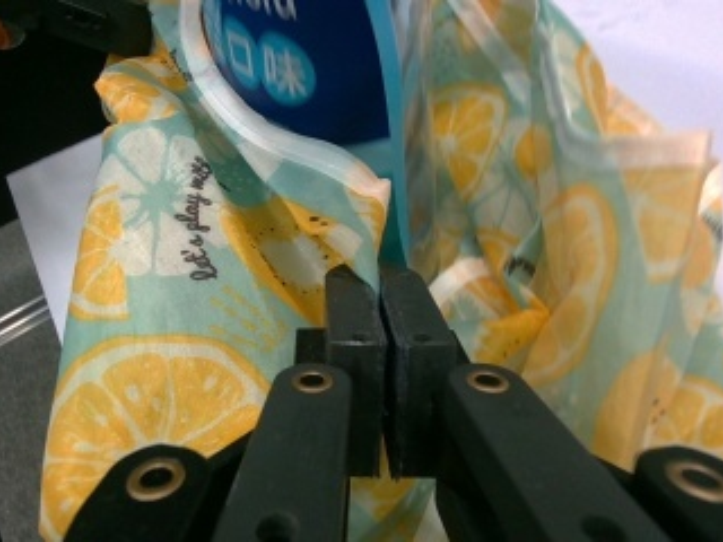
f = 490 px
[request] From where this photo was taken, how far away is point [514, 407]?
A. 6.5 cm B. 13.9 cm
[reply] A
[request] What's the z-distance of point [32, 292] from the camera?
A. 206.6 cm B. 113.4 cm
[reply] B
[request] In this image, is point [678, 84] over 40 cm away from the camera?
A. Yes B. No
[reply] B
